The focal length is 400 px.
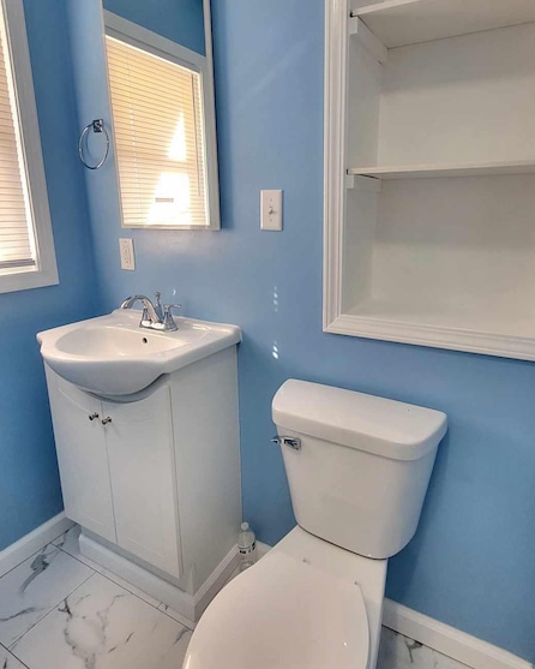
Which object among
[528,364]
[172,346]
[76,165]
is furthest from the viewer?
[76,165]

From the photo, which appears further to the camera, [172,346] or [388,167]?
[172,346]

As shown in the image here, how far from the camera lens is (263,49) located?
1.12m

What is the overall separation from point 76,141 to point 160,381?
3.72 feet

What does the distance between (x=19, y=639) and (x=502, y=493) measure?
1.56m

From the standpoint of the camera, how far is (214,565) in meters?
1.51

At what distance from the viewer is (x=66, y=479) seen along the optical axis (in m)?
1.63

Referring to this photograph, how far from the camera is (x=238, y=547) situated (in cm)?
159

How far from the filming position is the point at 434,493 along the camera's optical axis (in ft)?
3.82

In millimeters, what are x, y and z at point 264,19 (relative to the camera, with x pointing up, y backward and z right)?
(917, -1091, -6)

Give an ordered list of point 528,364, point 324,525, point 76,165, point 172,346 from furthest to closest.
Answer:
point 76,165, point 172,346, point 324,525, point 528,364

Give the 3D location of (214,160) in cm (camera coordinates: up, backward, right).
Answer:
(57, -127, -17)

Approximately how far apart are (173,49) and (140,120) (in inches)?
10.6

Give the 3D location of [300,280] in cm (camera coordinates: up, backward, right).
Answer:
(17, -123, 11)

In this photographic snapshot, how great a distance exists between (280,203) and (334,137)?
0.26 meters

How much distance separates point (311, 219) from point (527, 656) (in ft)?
4.59

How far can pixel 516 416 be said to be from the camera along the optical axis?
98 cm

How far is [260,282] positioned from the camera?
1.31 m

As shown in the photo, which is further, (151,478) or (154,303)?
(154,303)

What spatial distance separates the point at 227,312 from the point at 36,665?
1194 mm

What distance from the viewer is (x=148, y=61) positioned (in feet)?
4.47

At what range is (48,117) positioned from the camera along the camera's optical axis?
61.5 inches
